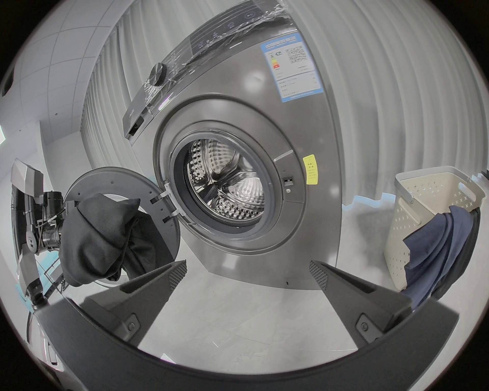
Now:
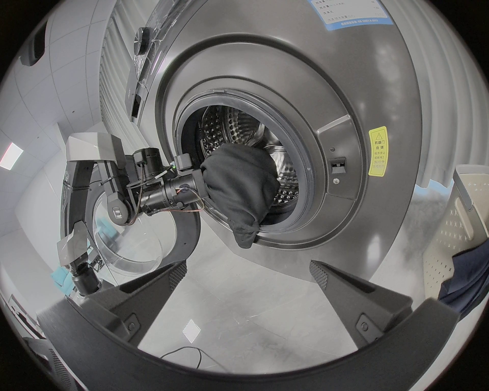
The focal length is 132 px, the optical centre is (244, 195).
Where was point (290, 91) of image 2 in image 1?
[259, 135]
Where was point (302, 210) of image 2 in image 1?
[268, 214]
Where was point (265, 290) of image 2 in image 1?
[242, 302]
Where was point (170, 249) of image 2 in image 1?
hidden
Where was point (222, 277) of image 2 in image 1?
[198, 295]
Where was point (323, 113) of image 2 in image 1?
[277, 149]
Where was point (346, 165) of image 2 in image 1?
[293, 179]
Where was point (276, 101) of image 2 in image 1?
[250, 141]
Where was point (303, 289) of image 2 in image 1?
[278, 296]
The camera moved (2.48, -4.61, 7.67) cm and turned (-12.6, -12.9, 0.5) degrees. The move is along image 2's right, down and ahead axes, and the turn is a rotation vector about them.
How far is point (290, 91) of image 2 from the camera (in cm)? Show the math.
Match in image 1: (259, 135)
Lens distortion: too large to triangulate
Estimated depth ≈ 11.5 cm
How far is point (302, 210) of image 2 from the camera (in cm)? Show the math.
Match in image 1: (268, 214)
Lens distortion: small
With the camera's turn undone = (268, 214) rotated by (12.6, 12.9, -0.5) degrees = (300, 185)
Disparity in y = 185 - 210 = -25 px
Pixels from centre = 185 - 195 = -10 px
Depth = (focal length * move down - pixels from centre * move ahead) / disparity = (132 * (-4.61) - (-10) * 7.67) / (-25) = (-608.52 - (-76.7)) / (-25) = -531.82 / (-25) = 21.3 cm
